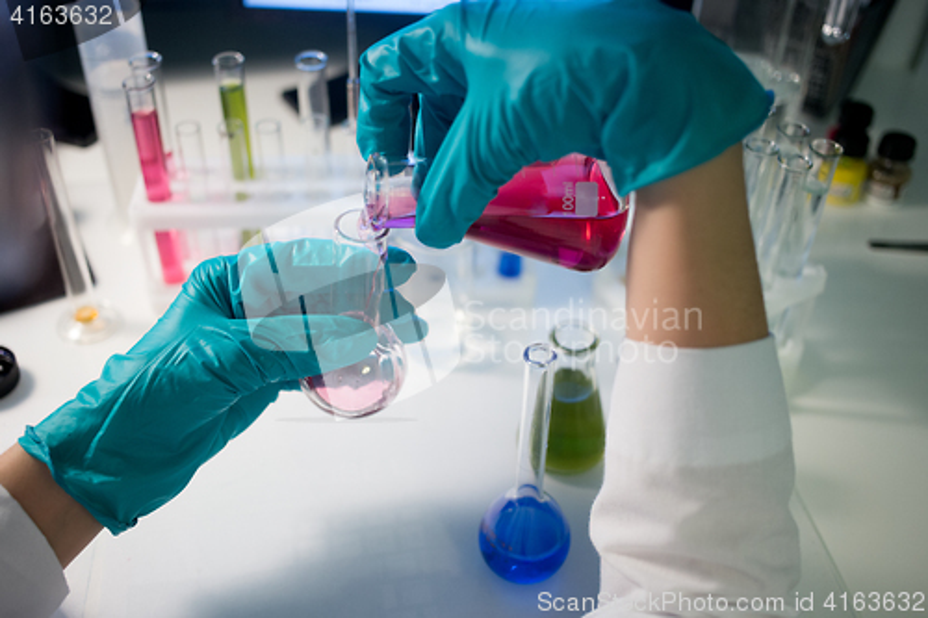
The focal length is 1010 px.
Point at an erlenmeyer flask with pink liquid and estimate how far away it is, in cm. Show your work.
Pixel: (518, 210)
Edge pixels: (364, 190), (626, 221)
Apparent size = sqrt((626 - 364)^2 + (221 - 190)^2) = 264 px
Physical size: about 14.0 cm
Depth = focal length * physical size / apparent size = 1010 * 14.0 / 264 = 53.6 cm
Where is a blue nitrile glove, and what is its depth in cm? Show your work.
Pixel: (212, 373)
Edge pixels: (60, 481), (401, 251)
Apparent size = sqrt((401 - 60)^2 + (481 - 251)^2) = 411 px
Physical size: about 21.9 cm
Depth = focal length * physical size / apparent size = 1010 * 21.9 / 411 = 53.8 cm
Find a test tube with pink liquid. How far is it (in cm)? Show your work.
Pixel: (154, 167)
Edge pixels: (138, 73), (175, 283)
Apparent size = sqrt((175 - 138)^2 + (283 - 73)^2) = 213 px
Physical size: about 14.6 cm
Depth = focal length * physical size / apparent size = 1010 * 14.6 / 213 = 69.2 cm
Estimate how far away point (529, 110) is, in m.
0.47
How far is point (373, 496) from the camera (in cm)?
60.1
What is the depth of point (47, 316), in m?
0.73
